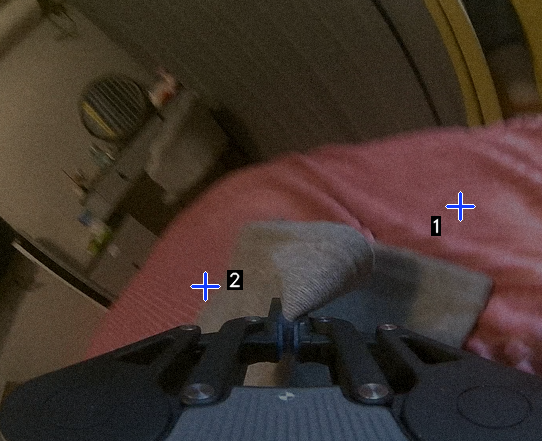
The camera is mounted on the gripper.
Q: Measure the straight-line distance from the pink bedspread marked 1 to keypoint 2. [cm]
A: 38.3 centimetres
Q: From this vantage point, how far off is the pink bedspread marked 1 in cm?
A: 22.6 centimetres
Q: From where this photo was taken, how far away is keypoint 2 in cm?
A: 45.9 centimetres
